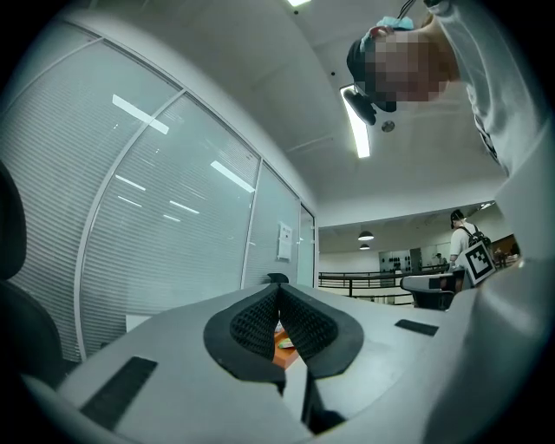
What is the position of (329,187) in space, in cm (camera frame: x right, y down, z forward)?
(147.1, -95.7, 353.1)

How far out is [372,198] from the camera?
2.780 meters

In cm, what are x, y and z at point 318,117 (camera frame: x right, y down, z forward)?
(77.7, -196.1, 203.1)

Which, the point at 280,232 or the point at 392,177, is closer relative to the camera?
the point at 280,232

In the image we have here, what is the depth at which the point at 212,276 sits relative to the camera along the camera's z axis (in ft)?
2.921

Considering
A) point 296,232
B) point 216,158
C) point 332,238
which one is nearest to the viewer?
point 216,158

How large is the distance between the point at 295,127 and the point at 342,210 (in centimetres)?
221.0

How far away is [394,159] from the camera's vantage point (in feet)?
8.442

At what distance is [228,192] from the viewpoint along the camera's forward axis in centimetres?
111.4

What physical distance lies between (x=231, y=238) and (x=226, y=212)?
9.23 inches

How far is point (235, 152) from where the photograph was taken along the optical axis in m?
1.226

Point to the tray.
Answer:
(284,356)

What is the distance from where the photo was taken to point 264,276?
1394 millimetres

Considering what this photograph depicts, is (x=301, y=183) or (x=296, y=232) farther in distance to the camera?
(x=301, y=183)

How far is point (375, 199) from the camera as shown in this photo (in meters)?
2.727

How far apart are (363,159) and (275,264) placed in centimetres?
326.0

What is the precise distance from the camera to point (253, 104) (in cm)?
154.6

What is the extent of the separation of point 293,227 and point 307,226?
776 mm
